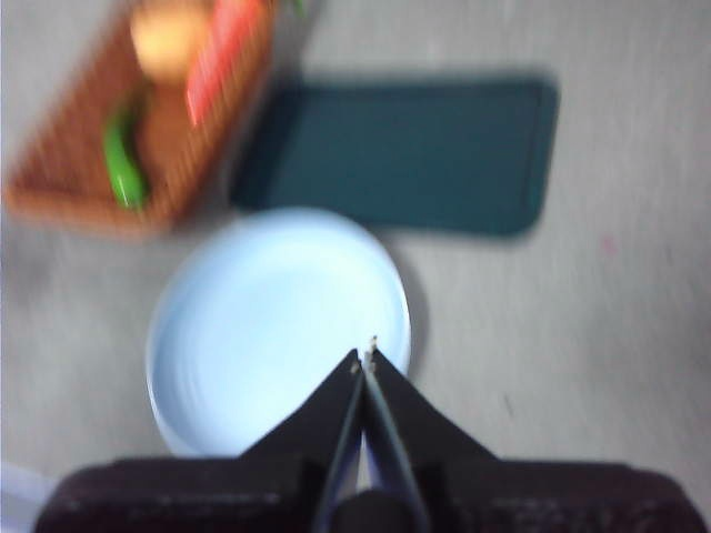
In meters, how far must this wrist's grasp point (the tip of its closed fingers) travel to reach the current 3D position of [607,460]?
0.239

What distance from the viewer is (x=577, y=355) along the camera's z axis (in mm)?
324

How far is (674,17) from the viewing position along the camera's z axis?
16.11 inches

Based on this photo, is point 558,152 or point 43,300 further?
point 43,300

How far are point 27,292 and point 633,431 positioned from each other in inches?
20.32

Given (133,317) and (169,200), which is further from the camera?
(133,317)

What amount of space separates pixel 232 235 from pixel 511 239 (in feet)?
0.725

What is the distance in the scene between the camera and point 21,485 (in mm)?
394

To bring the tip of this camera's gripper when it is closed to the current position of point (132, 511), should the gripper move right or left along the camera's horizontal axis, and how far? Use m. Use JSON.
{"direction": "left", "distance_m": 0.025}

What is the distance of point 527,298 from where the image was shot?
0.348 metres

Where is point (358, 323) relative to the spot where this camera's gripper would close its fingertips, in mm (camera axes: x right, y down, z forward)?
(-6, 14, 250)

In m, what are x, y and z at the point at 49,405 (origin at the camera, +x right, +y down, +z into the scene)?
(-0.261, 0.117, 0.417)

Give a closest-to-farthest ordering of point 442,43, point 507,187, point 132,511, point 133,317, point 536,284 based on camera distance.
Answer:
1. point 132,511
2. point 536,284
3. point 507,187
4. point 133,317
5. point 442,43

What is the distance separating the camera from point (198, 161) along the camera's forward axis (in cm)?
40.8

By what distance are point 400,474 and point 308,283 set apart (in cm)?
32.1

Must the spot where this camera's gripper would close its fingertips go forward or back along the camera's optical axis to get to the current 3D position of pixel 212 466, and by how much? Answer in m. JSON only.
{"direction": "back", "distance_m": 0.066}

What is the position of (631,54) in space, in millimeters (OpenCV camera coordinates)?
(215, -170, 405)

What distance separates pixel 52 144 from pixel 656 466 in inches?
21.78

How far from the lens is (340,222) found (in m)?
0.408

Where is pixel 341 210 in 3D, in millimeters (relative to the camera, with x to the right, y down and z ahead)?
(-19, -45, 414)

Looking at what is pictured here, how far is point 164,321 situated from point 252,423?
11.2 cm

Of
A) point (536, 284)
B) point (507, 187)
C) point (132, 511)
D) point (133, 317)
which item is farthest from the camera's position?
point (133, 317)

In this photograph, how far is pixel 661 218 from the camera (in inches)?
13.64

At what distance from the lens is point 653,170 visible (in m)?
0.361

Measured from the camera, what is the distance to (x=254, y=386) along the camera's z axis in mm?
374

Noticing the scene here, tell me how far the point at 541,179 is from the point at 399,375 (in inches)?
11.97

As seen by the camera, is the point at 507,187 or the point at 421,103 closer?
the point at 507,187
